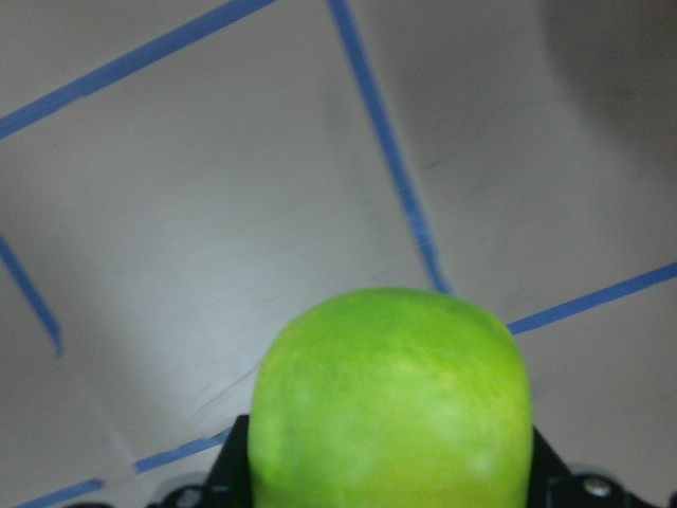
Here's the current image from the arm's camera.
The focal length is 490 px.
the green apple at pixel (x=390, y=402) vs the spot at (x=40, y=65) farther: spot at (x=40, y=65)
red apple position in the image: no red apple visible
